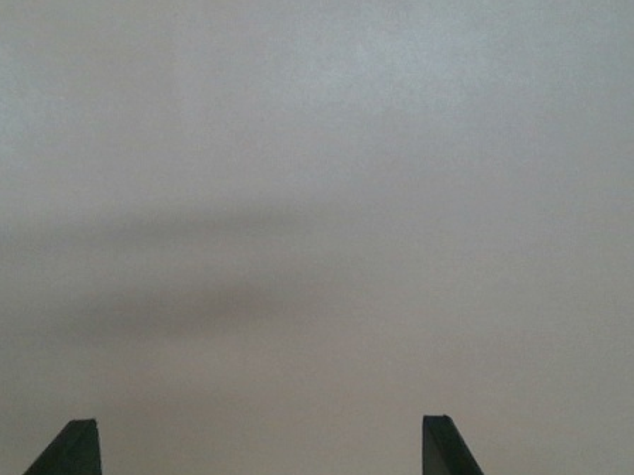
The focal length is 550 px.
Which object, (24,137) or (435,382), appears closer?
(24,137)

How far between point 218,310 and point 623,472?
0.54m

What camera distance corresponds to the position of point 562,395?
2.198 feet

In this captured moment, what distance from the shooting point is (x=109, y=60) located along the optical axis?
58.0 cm

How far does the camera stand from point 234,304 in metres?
0.64

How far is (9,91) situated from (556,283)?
655 mm

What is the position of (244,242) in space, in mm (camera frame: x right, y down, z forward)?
(-84, 5, 626)

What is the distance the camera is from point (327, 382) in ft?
2.18

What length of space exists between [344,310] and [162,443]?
285 mm

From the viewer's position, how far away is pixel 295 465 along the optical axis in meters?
0.69

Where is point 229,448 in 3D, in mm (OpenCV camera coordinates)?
(-108, 263, 680)

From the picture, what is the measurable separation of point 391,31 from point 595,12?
0.21 m

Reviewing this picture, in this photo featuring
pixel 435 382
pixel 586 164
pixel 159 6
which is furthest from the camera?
pixel 435 382

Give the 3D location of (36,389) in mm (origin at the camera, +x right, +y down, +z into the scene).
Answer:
(-346, 187, 662)

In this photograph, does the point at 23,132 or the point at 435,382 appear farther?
the point at 435,382

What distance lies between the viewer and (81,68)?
58.2 cm

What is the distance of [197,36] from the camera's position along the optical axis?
57.6cm

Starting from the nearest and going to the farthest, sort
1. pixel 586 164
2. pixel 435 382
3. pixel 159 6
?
pixel 159 6 < pixel 586 164 < pixel 435 382

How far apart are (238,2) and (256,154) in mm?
162

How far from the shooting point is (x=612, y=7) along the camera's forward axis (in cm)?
57.6

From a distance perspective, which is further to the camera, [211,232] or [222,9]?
[211,232]

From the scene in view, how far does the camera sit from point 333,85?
1.934 feet

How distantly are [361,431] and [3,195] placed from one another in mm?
507
